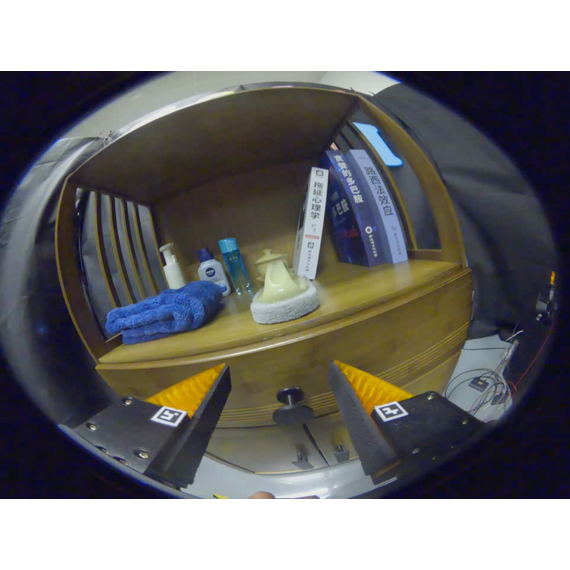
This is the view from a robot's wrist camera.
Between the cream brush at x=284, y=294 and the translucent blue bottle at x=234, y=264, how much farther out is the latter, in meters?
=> 0.227
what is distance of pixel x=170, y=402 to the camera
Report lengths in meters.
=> 0.073
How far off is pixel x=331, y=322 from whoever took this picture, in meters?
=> 0.168
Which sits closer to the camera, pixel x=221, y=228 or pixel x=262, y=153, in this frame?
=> pixel x=262, y=153
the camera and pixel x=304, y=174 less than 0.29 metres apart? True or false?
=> false
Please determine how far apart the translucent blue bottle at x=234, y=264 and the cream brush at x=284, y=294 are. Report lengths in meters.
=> 0.260
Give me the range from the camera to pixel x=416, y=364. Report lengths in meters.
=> 0.175
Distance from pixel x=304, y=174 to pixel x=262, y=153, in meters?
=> 0.148
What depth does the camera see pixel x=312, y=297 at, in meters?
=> 0.194
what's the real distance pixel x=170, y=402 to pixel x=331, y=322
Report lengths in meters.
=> 0.145
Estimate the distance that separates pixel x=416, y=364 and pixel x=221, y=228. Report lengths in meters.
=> 0.536
